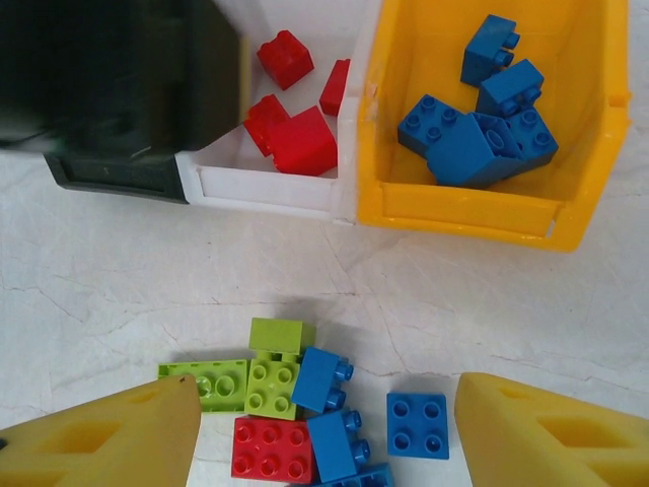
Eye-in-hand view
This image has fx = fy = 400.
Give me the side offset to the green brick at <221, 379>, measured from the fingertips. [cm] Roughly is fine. left by 6 cm
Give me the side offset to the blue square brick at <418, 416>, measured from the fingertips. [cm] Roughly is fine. right by 5 cm
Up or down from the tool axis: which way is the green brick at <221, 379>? down
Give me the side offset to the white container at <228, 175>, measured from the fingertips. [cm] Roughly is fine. left by 6 cm
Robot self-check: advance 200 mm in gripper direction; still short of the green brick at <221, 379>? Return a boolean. false
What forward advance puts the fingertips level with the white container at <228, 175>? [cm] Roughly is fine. 18 cm
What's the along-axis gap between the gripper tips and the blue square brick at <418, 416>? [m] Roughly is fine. 0.08 m
